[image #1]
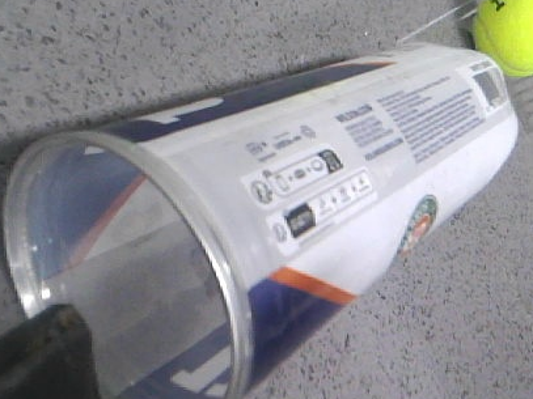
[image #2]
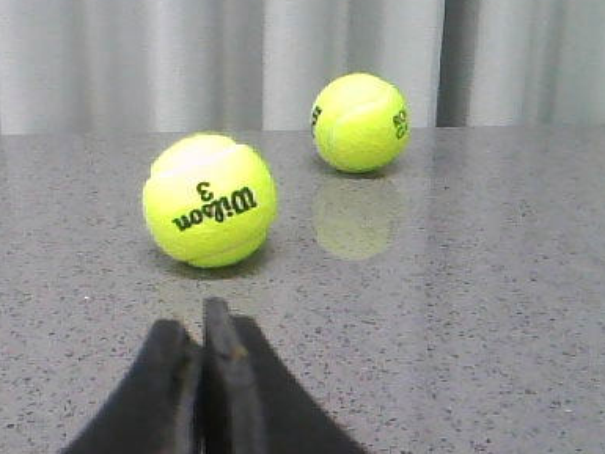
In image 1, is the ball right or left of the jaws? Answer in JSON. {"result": "right"}
